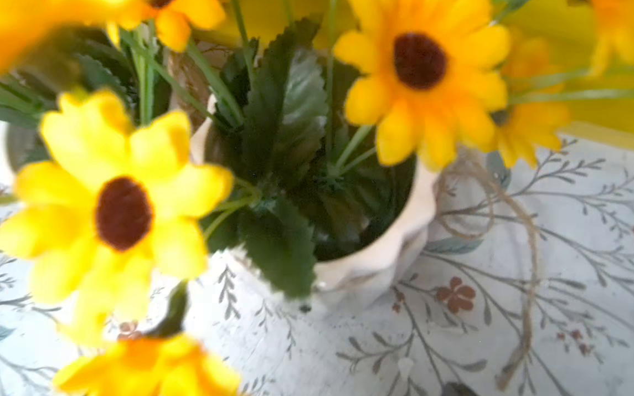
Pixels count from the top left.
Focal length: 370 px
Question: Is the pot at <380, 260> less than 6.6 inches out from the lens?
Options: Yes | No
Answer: Yes

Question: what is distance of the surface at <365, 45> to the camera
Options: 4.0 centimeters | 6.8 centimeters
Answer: 6.8 centimeters

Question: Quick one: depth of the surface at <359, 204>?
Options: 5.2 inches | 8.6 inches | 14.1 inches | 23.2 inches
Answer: 5.2 inches

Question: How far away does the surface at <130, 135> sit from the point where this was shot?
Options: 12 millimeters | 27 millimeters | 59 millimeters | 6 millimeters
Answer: 59 millimeters

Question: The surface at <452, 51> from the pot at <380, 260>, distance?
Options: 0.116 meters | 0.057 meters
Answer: 0.057 meters

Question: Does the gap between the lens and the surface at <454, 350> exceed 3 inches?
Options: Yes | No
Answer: Yes

